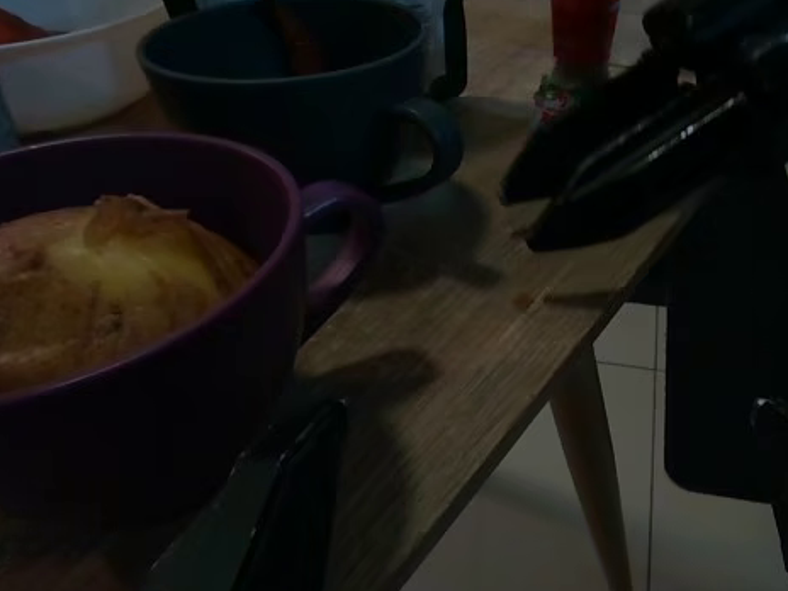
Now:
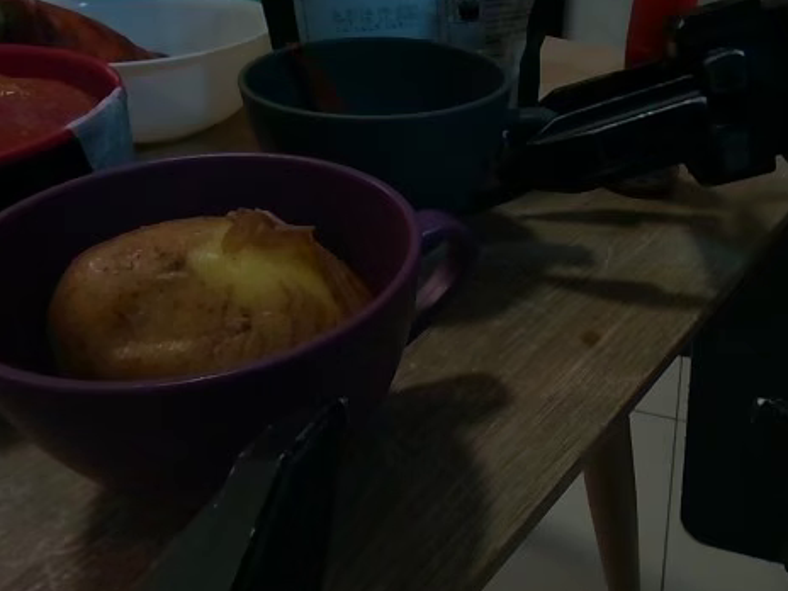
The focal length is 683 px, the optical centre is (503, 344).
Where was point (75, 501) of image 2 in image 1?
out of view
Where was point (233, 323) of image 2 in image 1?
[102, 322]
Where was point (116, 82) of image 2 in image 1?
out of view
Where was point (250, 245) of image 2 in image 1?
[117, 235]
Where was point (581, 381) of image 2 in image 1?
[512, 347]
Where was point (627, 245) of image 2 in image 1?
hidden
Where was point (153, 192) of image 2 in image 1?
[21, 184]
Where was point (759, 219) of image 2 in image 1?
hidden
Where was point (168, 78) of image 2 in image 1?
[66, 58]
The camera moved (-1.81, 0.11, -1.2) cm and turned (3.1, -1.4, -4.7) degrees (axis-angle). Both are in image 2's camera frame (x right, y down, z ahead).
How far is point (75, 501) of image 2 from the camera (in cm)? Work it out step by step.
Match in image 1: out of view, so can't triangulate
Depth ≈ 17.7 cm
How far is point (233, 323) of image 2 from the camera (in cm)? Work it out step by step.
Match in image 1: (102, 322)
Lens distortion: small
Corrected for the turn = (102, 322) rotated by (-3.1, 1.4, 4.7) degrees = (126, 327)
Parallax in x = 126 − 233 = -107 px
Pixels from centre = 126 − 503 = -377 px
Depth = (focal length × move right − pixels from centre × move ahead) ÷ parallax = (683 × (-1.81) − (-377) × (-1.2)) ÷ (-107) = (-1236.23 − 452.4) ÷ (-107) = -1688.63 ÷ (-107) = 15.8 cm
